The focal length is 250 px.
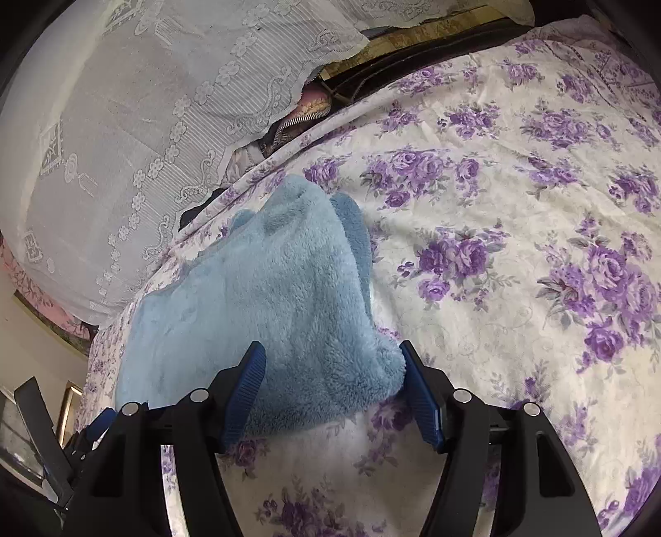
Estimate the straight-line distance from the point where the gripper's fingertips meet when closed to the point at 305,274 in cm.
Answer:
4.2

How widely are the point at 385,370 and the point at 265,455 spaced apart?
9.0 cm

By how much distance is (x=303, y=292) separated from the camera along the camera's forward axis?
0.127 meters

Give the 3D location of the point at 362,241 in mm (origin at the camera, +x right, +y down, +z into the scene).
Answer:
(20, -26, 163)

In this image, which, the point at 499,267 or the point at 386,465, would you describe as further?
the point at 499,267

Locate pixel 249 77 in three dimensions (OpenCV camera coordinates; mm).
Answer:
(-143, -354, 318)

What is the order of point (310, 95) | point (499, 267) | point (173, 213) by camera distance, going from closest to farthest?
1. point (499, 267)
2. point (310, 95)
3. point (173, 213)

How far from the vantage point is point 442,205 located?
149 millimetres

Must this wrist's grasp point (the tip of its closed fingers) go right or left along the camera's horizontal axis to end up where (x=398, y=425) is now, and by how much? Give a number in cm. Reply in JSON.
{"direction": "right", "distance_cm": 2.7}

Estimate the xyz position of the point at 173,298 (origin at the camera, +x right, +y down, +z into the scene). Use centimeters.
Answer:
(-18.3, 2.0, 25.5)

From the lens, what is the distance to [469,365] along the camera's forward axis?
0.089 meters

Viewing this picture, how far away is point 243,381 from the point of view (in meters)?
0.089

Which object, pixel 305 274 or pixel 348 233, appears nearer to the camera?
pixel 305 274

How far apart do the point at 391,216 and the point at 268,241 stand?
94mm

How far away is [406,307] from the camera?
0.127 m

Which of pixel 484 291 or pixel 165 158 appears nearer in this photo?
pixel 484 291

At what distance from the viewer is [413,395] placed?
0.284ft

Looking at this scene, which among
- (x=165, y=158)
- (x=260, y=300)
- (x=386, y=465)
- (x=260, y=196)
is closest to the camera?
(x=386, y=465)

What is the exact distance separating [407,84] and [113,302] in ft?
3.491

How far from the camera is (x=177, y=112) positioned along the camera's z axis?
0.357 m

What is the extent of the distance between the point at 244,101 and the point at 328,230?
0.394 meters

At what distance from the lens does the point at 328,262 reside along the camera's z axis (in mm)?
123

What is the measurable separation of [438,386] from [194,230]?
18.45 inches

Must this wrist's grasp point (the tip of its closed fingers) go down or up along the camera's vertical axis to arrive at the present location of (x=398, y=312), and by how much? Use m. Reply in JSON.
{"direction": "up", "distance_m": 0.021}

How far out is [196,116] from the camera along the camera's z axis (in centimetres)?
37.1

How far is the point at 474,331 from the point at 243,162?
19.87 inches

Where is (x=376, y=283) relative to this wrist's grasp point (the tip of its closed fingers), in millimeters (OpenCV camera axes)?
(25, -35, 20)
